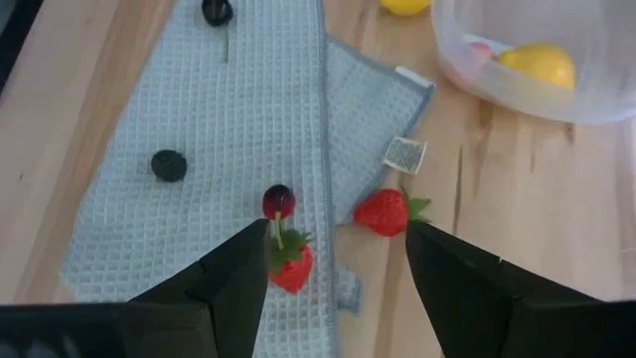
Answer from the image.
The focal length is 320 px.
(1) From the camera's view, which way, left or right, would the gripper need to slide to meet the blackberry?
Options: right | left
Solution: left
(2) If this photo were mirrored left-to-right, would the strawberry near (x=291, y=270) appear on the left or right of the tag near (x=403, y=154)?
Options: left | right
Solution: right
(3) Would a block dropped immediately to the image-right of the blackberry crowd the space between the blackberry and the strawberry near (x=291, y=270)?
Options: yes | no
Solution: yes
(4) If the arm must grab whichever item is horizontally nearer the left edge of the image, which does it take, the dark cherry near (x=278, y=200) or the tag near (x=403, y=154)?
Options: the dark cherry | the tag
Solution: the dark cherry
